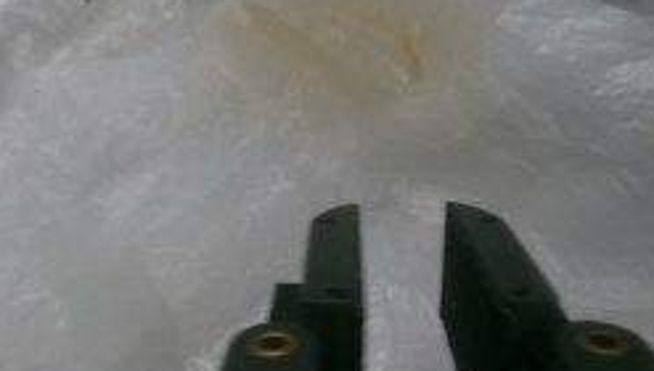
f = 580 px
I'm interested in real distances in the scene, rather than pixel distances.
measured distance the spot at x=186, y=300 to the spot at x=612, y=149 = 15.1 centimeters
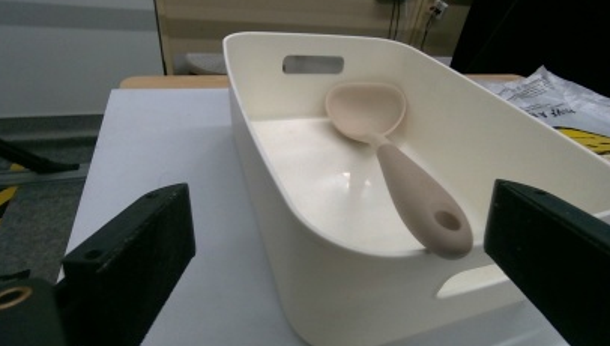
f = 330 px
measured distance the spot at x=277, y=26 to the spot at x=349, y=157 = 126.0 centimeters
